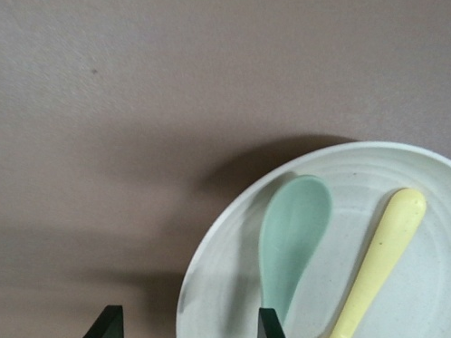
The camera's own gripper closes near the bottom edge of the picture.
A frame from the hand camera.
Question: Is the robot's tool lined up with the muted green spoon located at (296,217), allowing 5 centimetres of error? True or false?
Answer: False.

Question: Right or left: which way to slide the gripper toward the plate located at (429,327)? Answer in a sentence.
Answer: Aligning the TCP with the plate located at (429,327) requires a shift to the right.

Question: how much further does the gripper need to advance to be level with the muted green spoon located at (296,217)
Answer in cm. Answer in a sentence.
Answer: The gripper's remaining advance to be level with the muted green spoon located at (296,217) is 3.5 centimetres.

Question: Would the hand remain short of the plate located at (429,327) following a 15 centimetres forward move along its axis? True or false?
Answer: False.

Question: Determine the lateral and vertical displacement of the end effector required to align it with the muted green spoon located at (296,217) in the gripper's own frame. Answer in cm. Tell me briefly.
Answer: You'd move 5.7 centimetres to the right and 5.2 centimetres up.

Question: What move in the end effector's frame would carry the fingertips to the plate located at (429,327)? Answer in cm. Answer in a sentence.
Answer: The gripper should go 15.9 centimetres to the right, 2.8 centimetres down and 7.1 centimetres forward.

